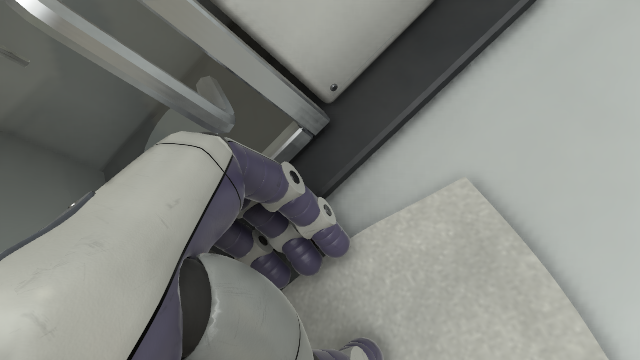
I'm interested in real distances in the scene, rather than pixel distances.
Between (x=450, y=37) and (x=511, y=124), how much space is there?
57 millimetres

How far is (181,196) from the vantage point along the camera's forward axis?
0.106 meters

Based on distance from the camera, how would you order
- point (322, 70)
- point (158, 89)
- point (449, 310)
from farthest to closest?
1. point (322, 70)
2. point (449, 310)
3. point (158, 89)

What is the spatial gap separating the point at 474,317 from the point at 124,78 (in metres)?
0.151

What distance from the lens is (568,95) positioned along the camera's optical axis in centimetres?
18.3

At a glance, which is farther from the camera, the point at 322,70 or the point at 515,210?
the point at 322,70

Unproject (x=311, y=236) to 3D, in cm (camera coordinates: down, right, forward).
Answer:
(2.5, -0.4, 19.8)

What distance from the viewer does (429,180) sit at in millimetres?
205

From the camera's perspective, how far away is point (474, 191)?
0.608ft

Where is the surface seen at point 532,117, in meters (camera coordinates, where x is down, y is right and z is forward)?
(-0.027, 0.091, 0.188)

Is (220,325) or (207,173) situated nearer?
(220,325)

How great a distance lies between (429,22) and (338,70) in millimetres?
54

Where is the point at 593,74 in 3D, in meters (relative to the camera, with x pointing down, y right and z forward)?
(-0.043, 0.112, 0.180)

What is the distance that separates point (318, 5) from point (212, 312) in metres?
0.156

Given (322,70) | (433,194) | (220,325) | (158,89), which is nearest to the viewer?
(220,325)

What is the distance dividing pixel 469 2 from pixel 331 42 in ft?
0.237

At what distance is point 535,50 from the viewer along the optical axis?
0.199 metres

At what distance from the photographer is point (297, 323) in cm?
11.2

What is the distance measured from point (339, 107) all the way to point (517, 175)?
10.2 cm

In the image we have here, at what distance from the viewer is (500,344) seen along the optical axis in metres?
0.160

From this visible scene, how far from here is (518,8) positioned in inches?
8.05

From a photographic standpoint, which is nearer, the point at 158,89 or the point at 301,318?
the point at 158,89

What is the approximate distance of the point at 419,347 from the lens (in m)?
0.176
